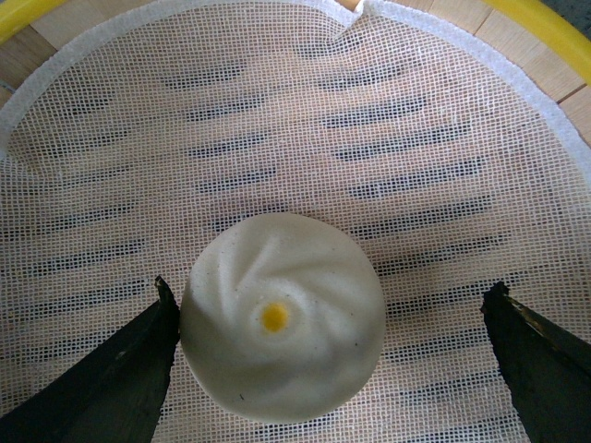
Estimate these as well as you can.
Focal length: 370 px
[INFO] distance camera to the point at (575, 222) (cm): 11.3
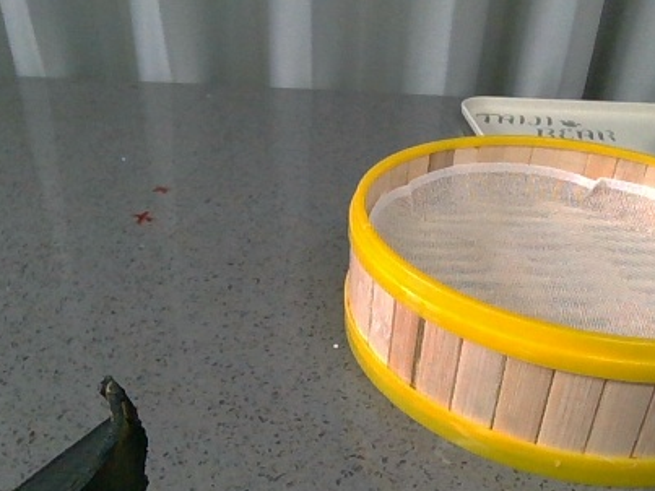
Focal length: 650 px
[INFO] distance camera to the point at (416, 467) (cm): 24.9
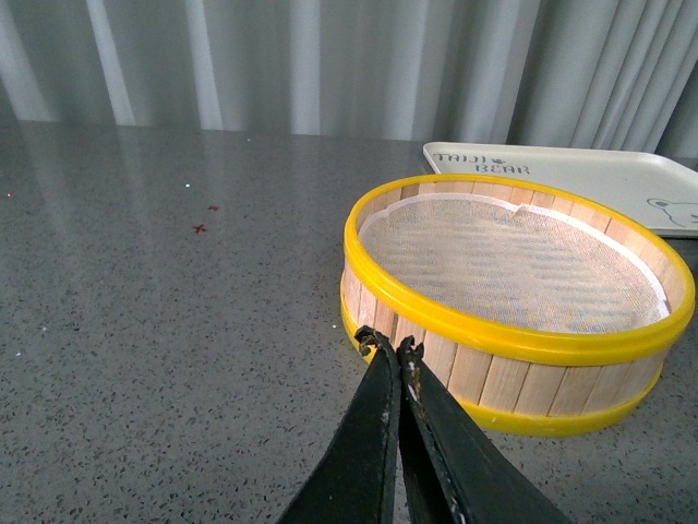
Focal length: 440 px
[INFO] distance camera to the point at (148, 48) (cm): 65.0
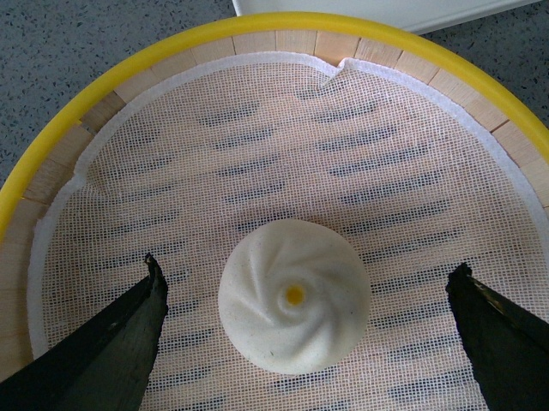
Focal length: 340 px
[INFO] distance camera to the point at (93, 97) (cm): 12.6
